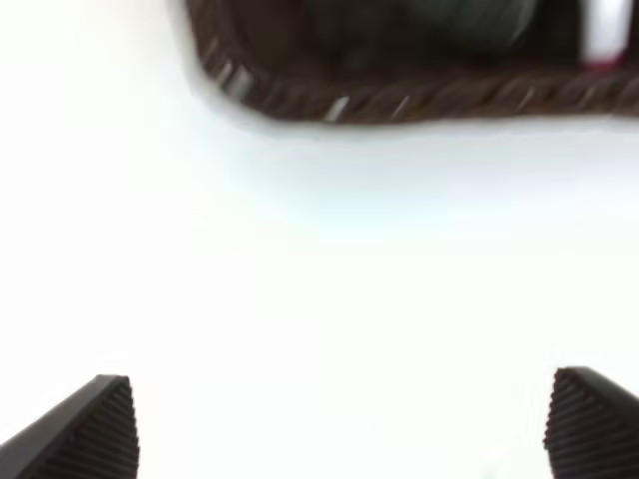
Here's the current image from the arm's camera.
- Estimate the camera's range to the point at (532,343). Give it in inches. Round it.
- around 12 in
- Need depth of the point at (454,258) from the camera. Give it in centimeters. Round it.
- around 31 cm
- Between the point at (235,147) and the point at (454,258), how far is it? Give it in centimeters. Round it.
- around 12 cm
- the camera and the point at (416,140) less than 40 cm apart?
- yes
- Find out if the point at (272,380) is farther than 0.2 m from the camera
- yes
